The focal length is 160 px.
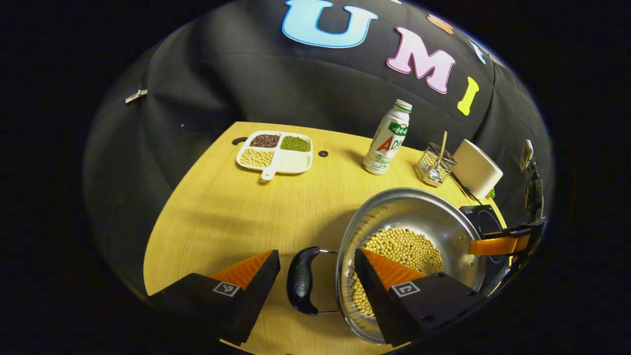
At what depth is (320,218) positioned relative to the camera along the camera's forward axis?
247mm

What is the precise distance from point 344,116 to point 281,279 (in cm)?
59.8

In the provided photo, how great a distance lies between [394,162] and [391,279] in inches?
16.79

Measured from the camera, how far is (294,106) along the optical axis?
50.3 cm

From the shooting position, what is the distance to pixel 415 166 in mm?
441

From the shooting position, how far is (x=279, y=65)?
383 mm

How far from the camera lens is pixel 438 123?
573 mm

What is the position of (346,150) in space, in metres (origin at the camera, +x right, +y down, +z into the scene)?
(0.089, -0.095, 0.433)

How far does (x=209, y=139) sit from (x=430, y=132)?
1.018 metres

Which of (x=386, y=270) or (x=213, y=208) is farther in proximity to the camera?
(x=213, y=208)

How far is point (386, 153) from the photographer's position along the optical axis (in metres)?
0.324

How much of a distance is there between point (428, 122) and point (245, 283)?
0.870 m

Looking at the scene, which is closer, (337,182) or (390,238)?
(390,238)

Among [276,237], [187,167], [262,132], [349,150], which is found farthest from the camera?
[187,167]

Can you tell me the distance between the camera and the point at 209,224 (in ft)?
0.627

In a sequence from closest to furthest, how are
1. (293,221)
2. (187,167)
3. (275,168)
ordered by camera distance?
1. (293,221)
2. (275,168)
3. (187,167)

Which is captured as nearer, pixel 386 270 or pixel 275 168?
pixel 386 270

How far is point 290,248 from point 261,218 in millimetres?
69

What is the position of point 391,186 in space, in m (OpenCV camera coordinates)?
(0.180, 0.017, 0.341)

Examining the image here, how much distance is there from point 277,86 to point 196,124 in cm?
35.9

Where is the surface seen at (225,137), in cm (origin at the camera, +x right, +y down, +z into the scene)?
(-25.3, -13.4, 37.5)

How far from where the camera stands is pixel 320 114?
54.0 cm

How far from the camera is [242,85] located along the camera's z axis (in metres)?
0.404
